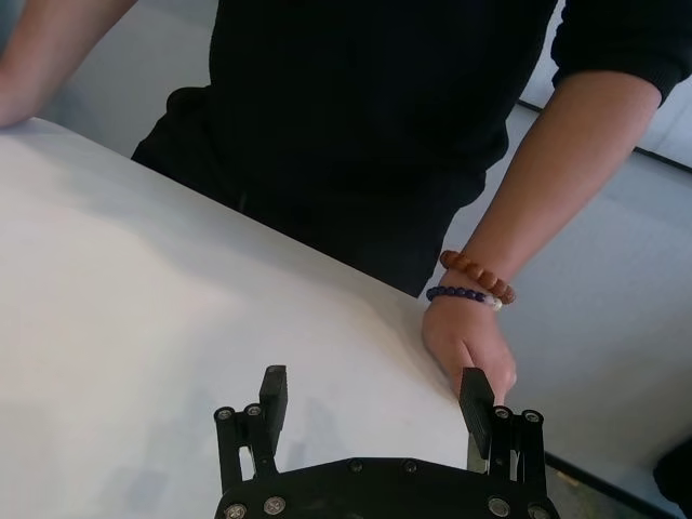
[INFO] the spot at (624, 477) distance to camera: 54.4 inches
[INFO] measured depth of the spot at (307, 148): 17.7 inches
[INFO] nearest to cam (the spot at (296, 224)|the spot at (18, 422)): the spot at (18, 422)
[INFO] the spot at (402, 51) depth estimate: 14.8 inches
[INFO] the spot at (543, 140)-the spot at (40, 490) closer to camera: the spot at (40, 490)
[INFO] distance the spot at (624, 477) to the spot at (40, 490): 67.2 inches
